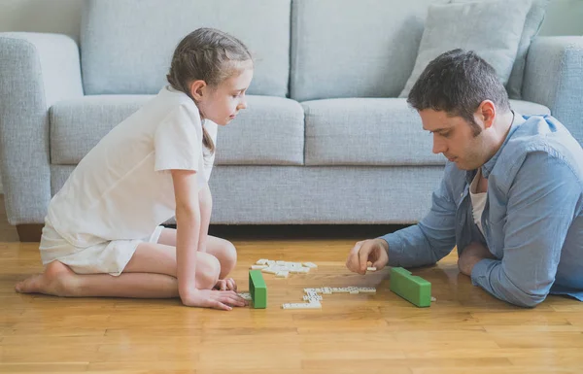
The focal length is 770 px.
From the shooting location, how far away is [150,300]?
205 centimetres

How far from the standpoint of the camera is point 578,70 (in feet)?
9.00

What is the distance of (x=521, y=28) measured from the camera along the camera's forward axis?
3.08 m

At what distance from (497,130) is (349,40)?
1462mm

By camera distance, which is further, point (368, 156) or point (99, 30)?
point (99, 30)

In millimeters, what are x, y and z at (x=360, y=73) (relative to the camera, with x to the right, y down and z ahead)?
(298, -488, 3314)

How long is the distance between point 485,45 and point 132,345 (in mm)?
1988

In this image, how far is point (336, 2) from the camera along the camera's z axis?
336cm

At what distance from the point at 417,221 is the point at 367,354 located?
1.16 meters

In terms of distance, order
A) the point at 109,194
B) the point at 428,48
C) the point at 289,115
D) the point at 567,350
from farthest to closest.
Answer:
the point at 428,48, the point at 289,115, the point at 109,194, the point at 567,350

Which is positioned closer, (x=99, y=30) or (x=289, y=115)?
(x=289, y=115)

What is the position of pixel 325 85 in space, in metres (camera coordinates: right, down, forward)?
(0.14, -0.44, 3.31)

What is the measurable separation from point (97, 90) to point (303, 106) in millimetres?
944

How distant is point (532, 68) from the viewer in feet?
9.85

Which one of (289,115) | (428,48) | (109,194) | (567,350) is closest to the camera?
(567,350)

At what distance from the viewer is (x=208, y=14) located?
10.7 ft

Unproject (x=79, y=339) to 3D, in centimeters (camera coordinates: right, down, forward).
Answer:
(-48, 35, 175)

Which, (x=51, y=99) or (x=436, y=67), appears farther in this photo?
(x=51, y=99)

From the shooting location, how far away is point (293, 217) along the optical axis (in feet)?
8.98

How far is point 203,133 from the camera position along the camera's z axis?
2070 millimetres

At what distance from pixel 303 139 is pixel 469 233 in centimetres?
72

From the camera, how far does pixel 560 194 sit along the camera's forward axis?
6.20ft

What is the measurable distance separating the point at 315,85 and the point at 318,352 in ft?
5.95
